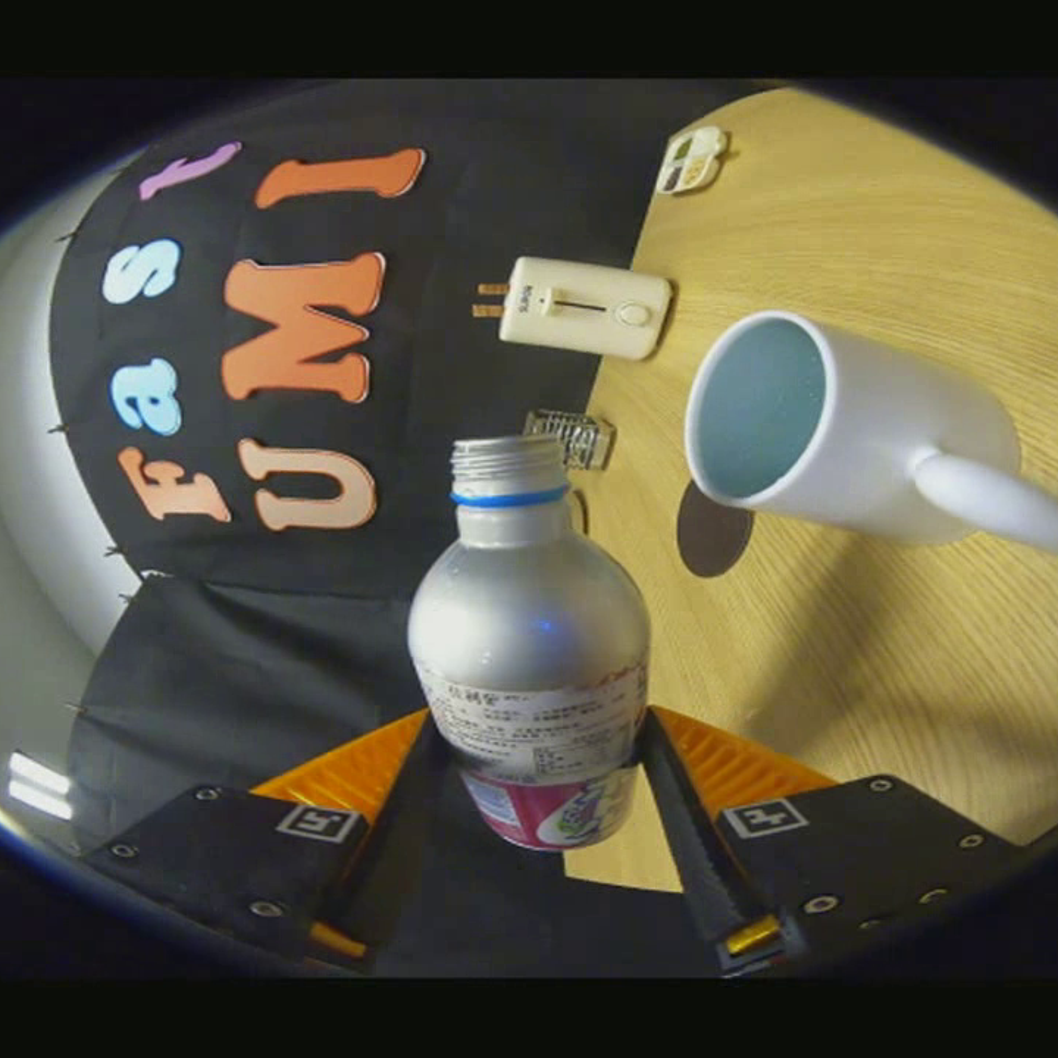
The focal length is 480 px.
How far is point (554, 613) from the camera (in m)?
0.10
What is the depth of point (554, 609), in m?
0.10
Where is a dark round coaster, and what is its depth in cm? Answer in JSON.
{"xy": [714, 526], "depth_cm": 33.0}
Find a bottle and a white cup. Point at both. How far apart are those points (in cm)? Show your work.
Bottle: pixel (532, 634), depth ≈ 9.8 cm
White cup: pixel (845, 435), depth ≈ 10.1 cm
Gap across the image ≈ 9.7 cm
Depth gap = 10.1 - 9.8 = 0.3 cm
Total distance = √(gap across the image² + depth gap²) = √(9.7² + 0.3²) = 9.7 cm
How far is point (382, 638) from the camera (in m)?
1.36
